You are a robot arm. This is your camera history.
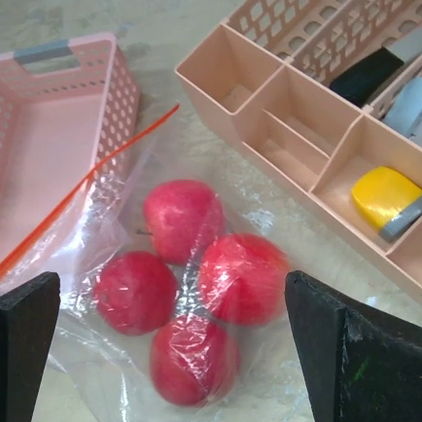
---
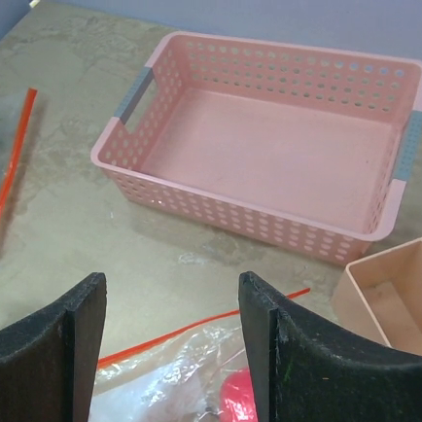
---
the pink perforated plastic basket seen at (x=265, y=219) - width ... 296 mm
